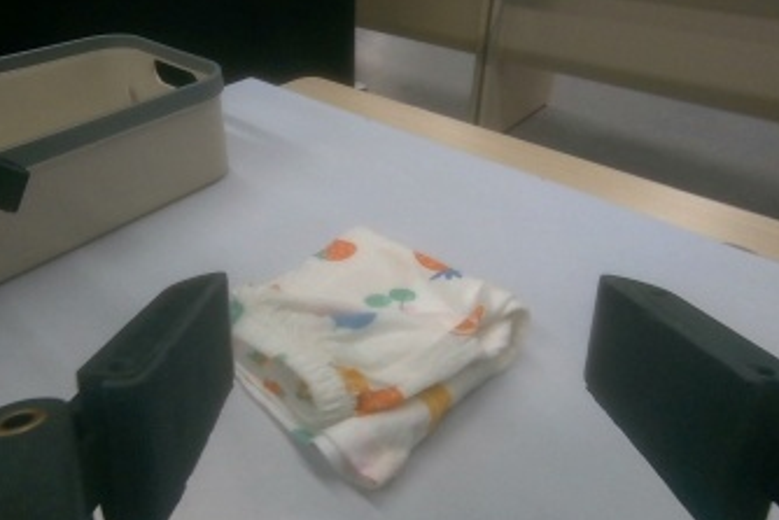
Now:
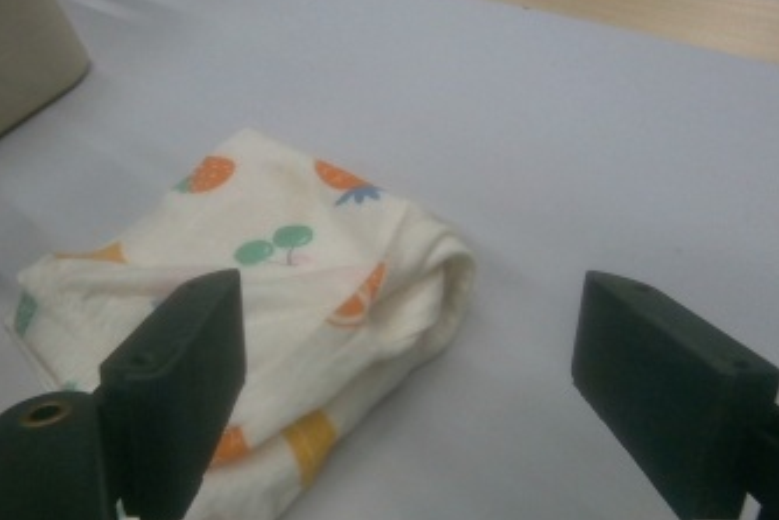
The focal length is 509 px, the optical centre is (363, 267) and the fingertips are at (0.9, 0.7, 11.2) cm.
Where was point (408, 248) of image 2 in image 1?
[494, 300]
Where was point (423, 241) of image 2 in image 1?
[501, 299]
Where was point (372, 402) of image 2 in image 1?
[466, 391]
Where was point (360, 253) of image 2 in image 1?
[451, 307]
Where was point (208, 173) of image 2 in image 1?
[338, 250]
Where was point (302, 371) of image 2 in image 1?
[435, 359]
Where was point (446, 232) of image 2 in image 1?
[513, 296]
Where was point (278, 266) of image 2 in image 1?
[395, 310]
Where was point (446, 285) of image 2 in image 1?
[512, 327]
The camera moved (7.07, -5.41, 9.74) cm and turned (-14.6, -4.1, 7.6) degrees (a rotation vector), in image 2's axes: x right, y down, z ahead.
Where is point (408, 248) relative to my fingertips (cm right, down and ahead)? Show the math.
In image 1: (494, 300)
Lens distortion: small
Without the rotation = (494, 300) rotated by (14.6, 4.1, -7.6) degrees = (531, 148)
Parallax in x = 531 - 408 = 123 px
Pixels from centre = 531 - 363 = 168 px
Depth = (focal length · move right - pixels from centre · move ahead) / parallax = (509 · 7.07 - 168 · 9.74) / 123 = (3598.63 - 1636.32) / 123 = 1962.31 / 123 = 16.0 cm
Right of the camera = (x - centre x) · depth / focal length = (408 - 363) · 16.0 / 509 = 1.4 cm
Down from the camera = (y - centre y) · depth / focal length = (248 - 267) · 16.0 / 509 = -0.6 cm
Offset = (right, down, depth) - fingertips = (1.4, -0.6, 16.0) - (0.9, 0.7, 11.2) = (0.5, -1.3, 4.8) cm
Is that point where the fingertips would close? no
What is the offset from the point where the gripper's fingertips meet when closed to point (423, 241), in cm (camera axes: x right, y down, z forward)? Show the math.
In image 1: (501, 299)
Lens distortion: small
Without the rotation = (501, 299) rotated by (14.6, 4.1, -7.6) degrees = (539, 145)
Parallax in x = 539 - 423 = 116 px
Pixels from centre = 539 - 363 = 176 px
Depth = (focal length · move right - pixels from centre · move ahead) / parallax = (509 · 7.07 - 176 · 9.74) / 116 = (3598.63 - 1714.24) / 116 = 1884.39 / 116 = 16.2 cm
Right of the camera = (x - centre x) · depth / focal length = (423 - 363) · 16.2 / 509 = 1.9 cm
Down from the camera = (y - centre y) · depth / focal length = (241 - 267) · 16.2 / 509 = -0.8 cm
Offset = (right, down, depth) - fingertips = (1.9, -0.8, 16.2) - (0.9, 0.7, 11.2) = (1.0, -1.5, 5.0) cm
Is that point where the fingertips would close? no
